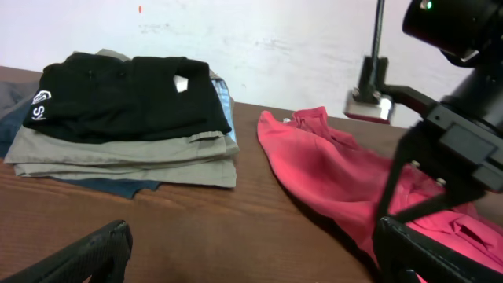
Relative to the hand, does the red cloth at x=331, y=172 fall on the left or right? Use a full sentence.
The red cloth at x=331, y=172 is positioned to the gripper's right.
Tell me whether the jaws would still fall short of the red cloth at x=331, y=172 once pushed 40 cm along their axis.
No.
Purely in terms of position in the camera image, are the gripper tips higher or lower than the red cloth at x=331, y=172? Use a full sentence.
The gripper tips are lower in the camera image.
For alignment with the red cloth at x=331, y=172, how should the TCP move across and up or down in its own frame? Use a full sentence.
The alignment correction needed for the red cloth at x=331, y=172 in the end effector's frame is 11.0 cm to the right and 12.5 cm down.
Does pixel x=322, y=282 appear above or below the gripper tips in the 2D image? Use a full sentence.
Pixel x=322, y=282 appears below the gripper tips in the 2D image.
